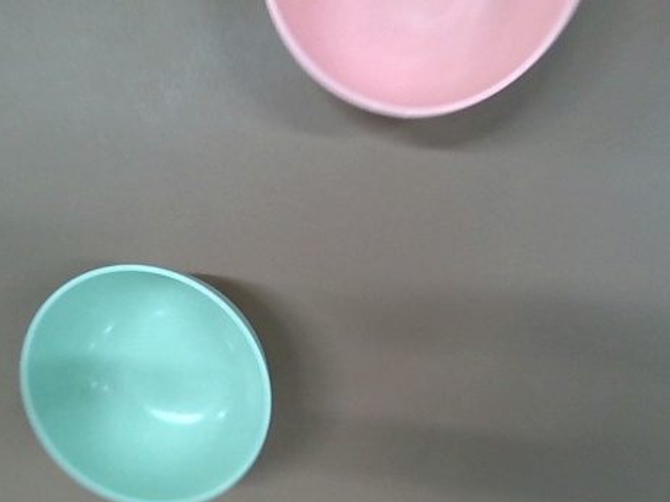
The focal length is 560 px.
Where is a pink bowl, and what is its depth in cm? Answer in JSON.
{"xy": [403, 45], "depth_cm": 27.2}
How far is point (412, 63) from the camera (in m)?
0.271
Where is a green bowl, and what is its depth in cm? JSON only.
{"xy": [147, 390], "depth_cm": 34.6}
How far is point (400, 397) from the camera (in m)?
0.333
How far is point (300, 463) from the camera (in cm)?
35.2
